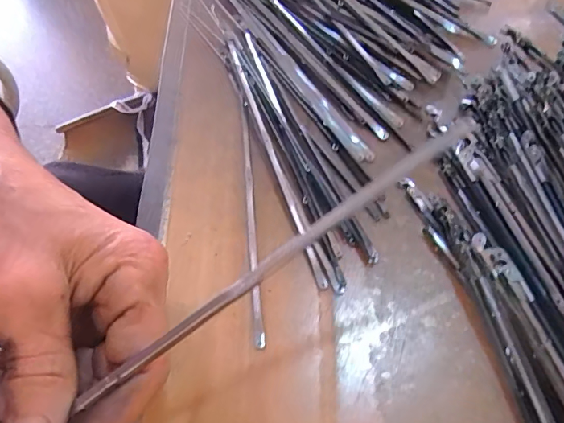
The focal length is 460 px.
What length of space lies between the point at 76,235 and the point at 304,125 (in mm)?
159

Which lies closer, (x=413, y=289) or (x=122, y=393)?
(x=122, y=393)

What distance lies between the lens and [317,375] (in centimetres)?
21.4

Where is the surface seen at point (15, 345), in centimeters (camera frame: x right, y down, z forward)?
(-9.0, 4.5, 15.8)

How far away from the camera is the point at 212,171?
275 millimetres

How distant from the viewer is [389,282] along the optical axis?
236mm

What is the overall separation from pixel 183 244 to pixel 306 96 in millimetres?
123

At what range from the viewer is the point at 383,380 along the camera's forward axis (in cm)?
21.2

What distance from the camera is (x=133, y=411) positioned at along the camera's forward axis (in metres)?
0.17

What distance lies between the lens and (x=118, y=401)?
6.44 inches

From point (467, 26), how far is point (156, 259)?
0.28 m

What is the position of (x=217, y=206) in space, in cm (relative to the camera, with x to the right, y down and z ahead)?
(-3.6, -0.3, 26.2)

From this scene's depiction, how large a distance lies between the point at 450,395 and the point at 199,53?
10.46 inches

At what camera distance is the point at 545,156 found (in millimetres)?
229

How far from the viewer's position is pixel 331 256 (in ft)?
0.79

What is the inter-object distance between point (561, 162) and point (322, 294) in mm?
135

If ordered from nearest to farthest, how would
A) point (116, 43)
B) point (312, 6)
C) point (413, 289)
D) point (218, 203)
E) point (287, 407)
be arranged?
1. point (287, 407)
2. point (413, 289)
3. point (218, 203)
4. point (312, 6)
5. point (116, 43)

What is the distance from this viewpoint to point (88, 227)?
17.3 cm

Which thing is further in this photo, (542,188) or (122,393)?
(542,188)

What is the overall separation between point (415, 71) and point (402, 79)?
0.01 metres

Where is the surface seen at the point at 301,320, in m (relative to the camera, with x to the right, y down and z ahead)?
(0.010, 0.054, 0.229)

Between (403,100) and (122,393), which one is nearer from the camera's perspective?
(122,393)

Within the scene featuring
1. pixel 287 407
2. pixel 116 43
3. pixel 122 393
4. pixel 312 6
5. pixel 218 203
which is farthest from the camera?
pixel 116 43
